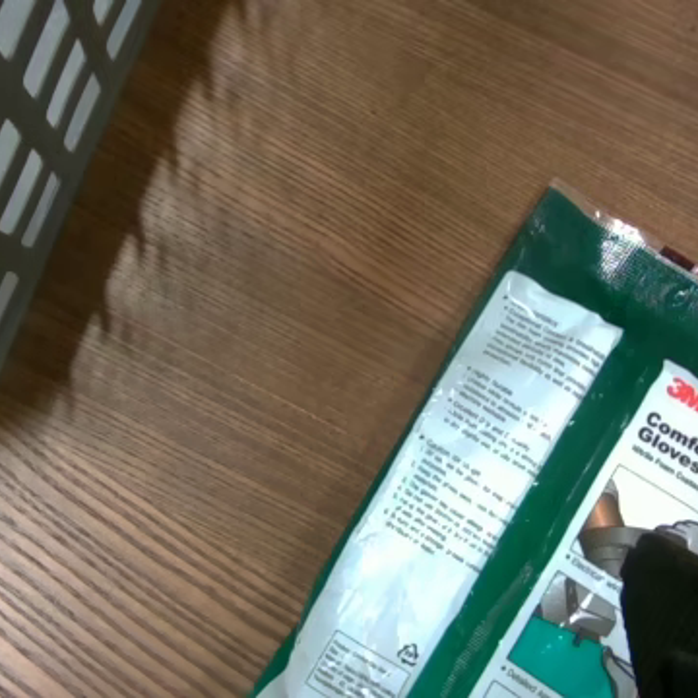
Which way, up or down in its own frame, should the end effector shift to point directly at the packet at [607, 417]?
down
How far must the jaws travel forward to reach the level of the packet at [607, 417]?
about 0.140 m
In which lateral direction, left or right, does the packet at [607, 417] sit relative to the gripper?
right
